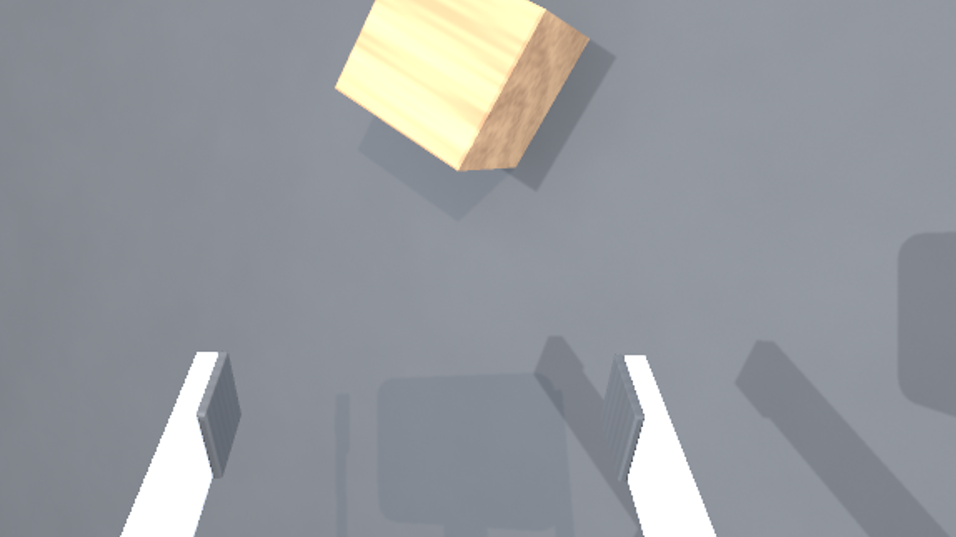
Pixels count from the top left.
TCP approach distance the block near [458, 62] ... 98 mm
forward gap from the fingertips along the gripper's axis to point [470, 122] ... 88 mm
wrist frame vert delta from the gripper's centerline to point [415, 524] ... 167 mm down
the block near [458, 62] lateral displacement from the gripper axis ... 11 mm to the right
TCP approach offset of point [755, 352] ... 62 mm
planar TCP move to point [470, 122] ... 14 mm to the right, then 13 mm up
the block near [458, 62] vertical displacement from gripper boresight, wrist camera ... 29 mm up
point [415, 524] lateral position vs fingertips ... 4 mm to the left
